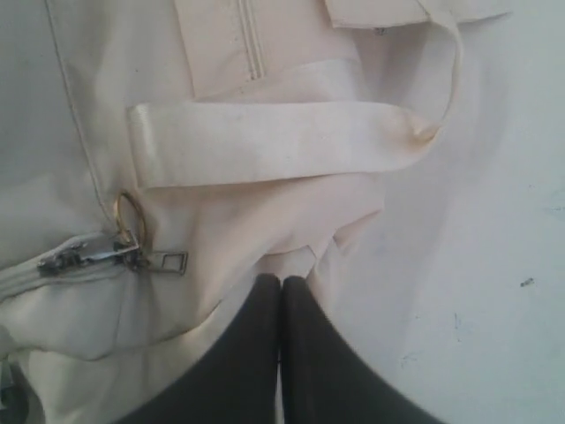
Estimate how far the point at <362, 109> lies from the point at <549, 253> in the physical scene. I need it in mm.
Answer:
~134 mm
How far are the point at <533, 20> and the point at <413, 290> from each other (mm)?
Answer:
~167 mm
What's the range from the camera to the point at <366, 319> (mm)?
Answer:
~258 mm
